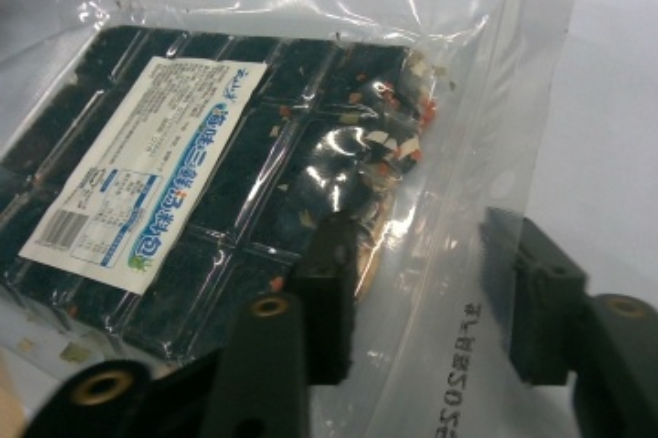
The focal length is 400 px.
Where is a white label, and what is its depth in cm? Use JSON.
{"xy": [108, 229], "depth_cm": 13.7}
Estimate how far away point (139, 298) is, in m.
0.123
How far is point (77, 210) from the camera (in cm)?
14.4
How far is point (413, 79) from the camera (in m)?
0.141
